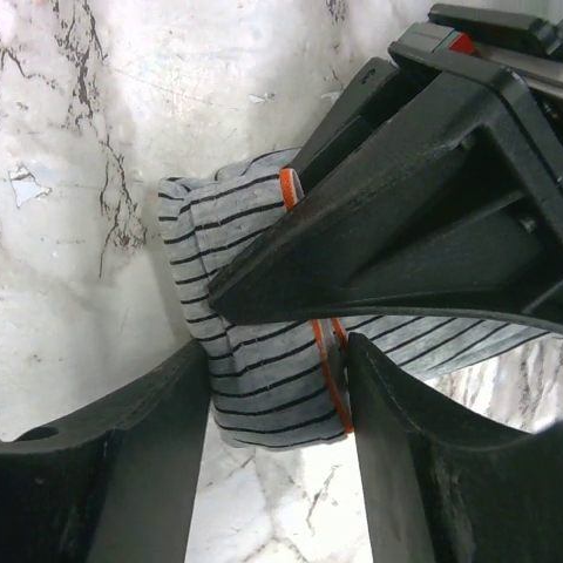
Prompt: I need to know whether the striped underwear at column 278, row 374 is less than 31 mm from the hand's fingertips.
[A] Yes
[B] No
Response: [A] Yes

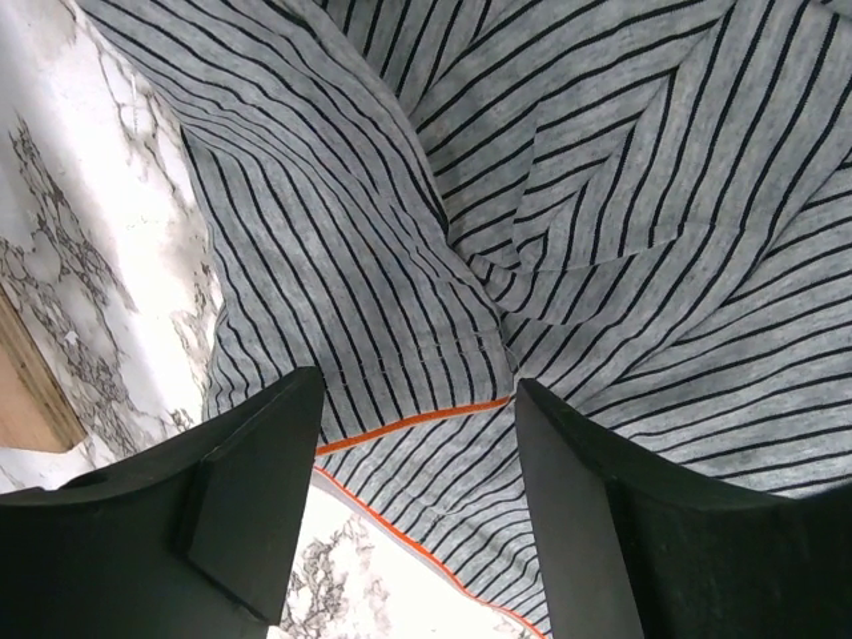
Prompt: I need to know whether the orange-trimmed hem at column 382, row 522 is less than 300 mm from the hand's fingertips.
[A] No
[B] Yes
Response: [B] Yes

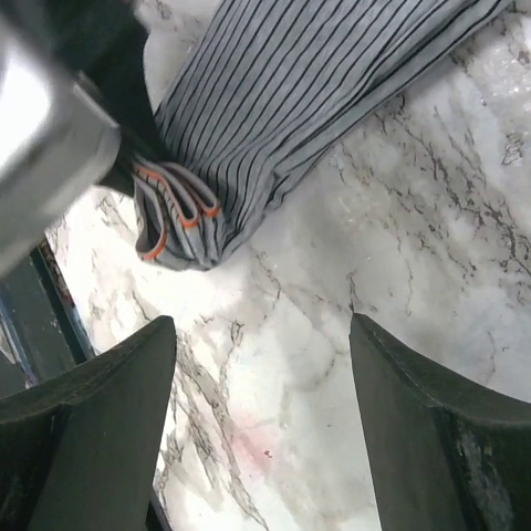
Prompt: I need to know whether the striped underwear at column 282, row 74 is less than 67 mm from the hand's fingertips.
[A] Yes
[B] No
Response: [B] No

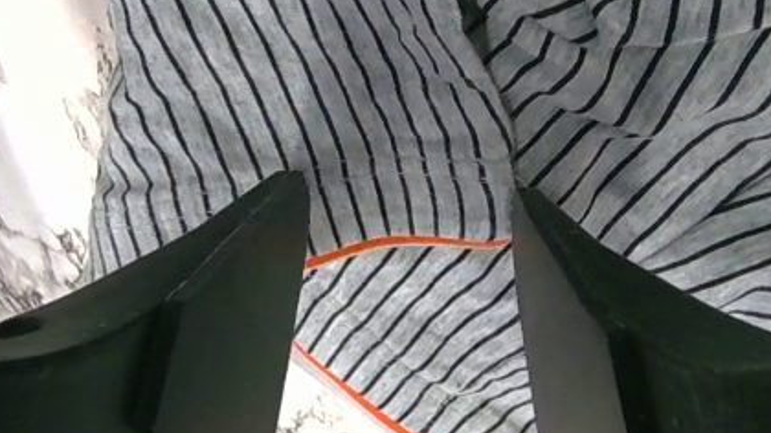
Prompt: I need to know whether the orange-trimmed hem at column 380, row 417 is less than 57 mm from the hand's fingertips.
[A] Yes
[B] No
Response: [B] No

